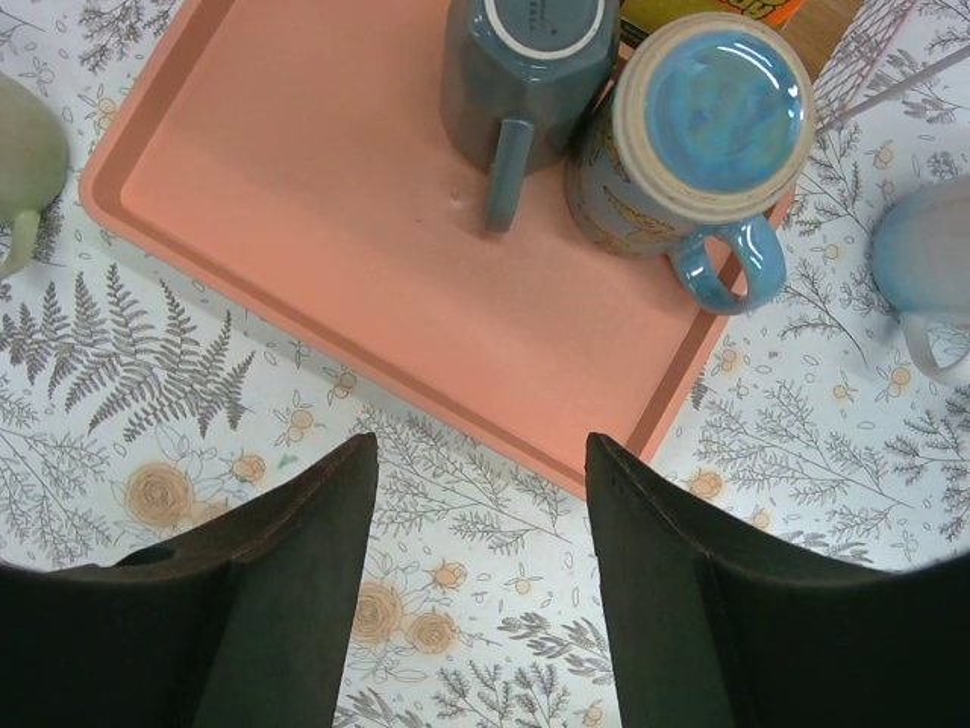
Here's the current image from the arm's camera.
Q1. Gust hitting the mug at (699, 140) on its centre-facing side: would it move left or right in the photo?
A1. Right.

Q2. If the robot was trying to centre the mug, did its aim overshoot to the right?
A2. No.

